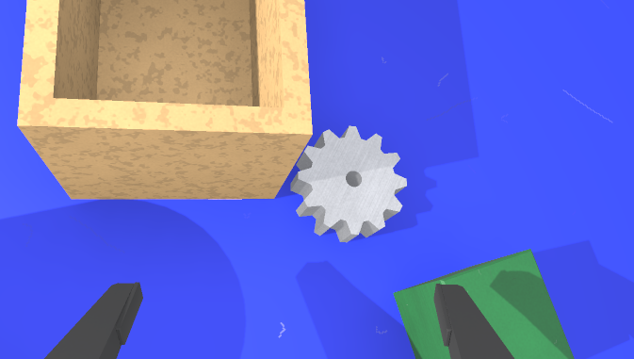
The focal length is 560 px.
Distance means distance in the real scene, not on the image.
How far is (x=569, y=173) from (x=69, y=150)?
21.2 centimetres

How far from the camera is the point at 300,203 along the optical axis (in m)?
0.23

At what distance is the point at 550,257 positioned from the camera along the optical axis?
24.4cm

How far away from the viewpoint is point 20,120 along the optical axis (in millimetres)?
140

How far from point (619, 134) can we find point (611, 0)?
77 millimetres

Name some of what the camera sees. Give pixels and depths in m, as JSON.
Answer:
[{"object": "gear", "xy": [337, 194], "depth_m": 0.212}, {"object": "block", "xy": [509, 313], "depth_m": 0.182}, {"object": "bin", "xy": [166, 61], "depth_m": 0.226}]

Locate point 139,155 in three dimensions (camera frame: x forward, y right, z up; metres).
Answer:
(0.166, -0.052, 0.007)

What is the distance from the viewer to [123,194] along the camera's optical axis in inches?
8.03

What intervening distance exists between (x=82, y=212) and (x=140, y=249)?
2.5 centimetres

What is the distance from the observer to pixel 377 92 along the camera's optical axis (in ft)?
0.81

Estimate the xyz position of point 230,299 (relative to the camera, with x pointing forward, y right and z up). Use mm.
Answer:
(208, -32, -45)

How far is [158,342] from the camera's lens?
7.79 inches

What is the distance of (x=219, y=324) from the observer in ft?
0.67

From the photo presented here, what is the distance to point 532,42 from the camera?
0.28 metres
